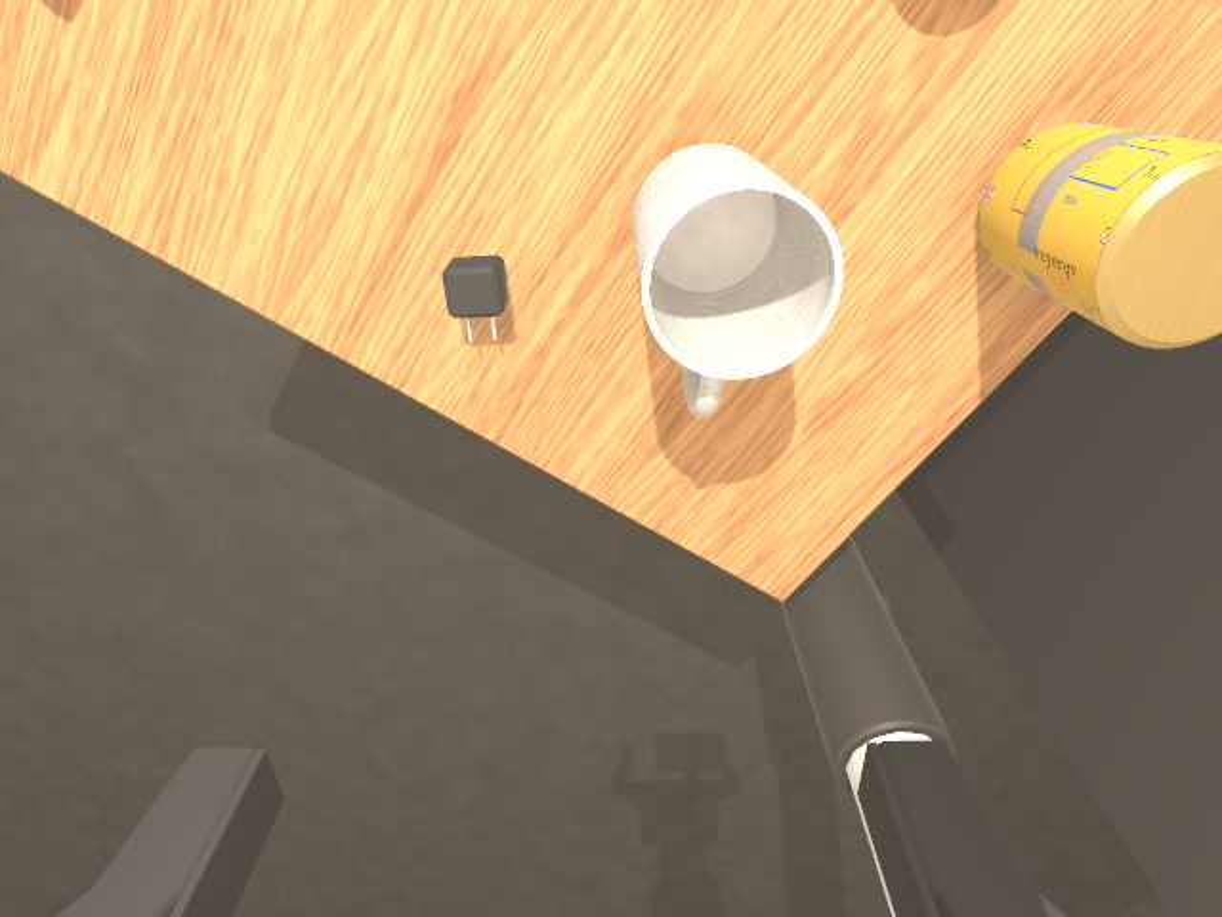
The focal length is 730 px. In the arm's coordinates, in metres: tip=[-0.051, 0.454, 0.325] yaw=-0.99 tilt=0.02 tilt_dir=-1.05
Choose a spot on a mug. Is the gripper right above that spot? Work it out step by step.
Mug: at (732, 268)
Going straight down, the gripper lands at: (595, 243)
Error right in the picture ≈ 0.070 m
Error up in the picture ≈ -0.014 m
Picture right, in the arm's axes = (cos(yaw), sin(yaw)) = (cos(-0.99), sin(-0.99)) = (0.549, -0.836)
Picture up, in the arm's axes = (-sin(yaw), cos(yaw)) = (0.836, 0.549)
Move = error right × picture right + error up × picture up = 0.070 × (0.549, -0.836) + (-0.014) × (0.836, 0.549) = (0.027, -0.066) m
Target = tip + move = (-0.051, 0.454) + (0.027, -0.066) = (-0.024, 0.388) m
Distance to move = √(0.027² + (-0.066)²) = 0.071 m
Lined up (within 0.02 m)? 0.071 ≥ 0.02, so no
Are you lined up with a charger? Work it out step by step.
Charger: at (476, 289)
Going straight down, the gripper lands at: (595, 243)
Error right in the picture ≈ -0.058 m
Error up in the picture ≈ -0.014 m
Picture right, in the arm's axes = (cos(yaw), sin(yaw)) = (cos(-0.99), sin(-0.99)) = (0.549, -0.836)
Picture up, in the arm's axes = (-sin(yaw), cos(yaw)) = (0.836, 0.549)
Move = error right × picture right + error up × picture up = -0.058 × (0.549, -0.836) + (-0.014) × (0.836, 0.549) = (-0.044, 0.041) m
Target = tip + move = (-0.051, 0.454) + (-0.044, 0.041) = (-0.095, 0.495) m
Distance to move = √((-0.044)² + 0.041²) = 0.060 m
Lined up (within 0.02 m)? 0.060 ≥ 0.02, so no
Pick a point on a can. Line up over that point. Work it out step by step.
Can: at (1114, 228)
Going straight down, the gripper lands at: (595, 243)
Error right in the picture ≈ 0.194 m
Error up in the picture ≈ 0.024 m
Picture right, in the arm's axes = (cos(yaw), sin(yaw)) = (cos(-0.99), sin(-0.99)) = (0.549, -0.836)
Picture up, in the arm's axes = (-sin(yaw), cos(yaw)) = (0.836, 0.549)
Move = error right × picture right + error up × picture up = 0.194 × (0.549, -0.836) + 0.024 × (0.836, 0.549) = (0.127, -0.149) m
Target = tip + move = (-0.051, 0.454) + (0.127, -0.149) = (0.076, 0.305) m
Distance to move = √(0.127² + (-0.149)²) = 0.196 m
Lined up to begin with (within 0.02 m)? 0.196 ≥ 0.02, so no
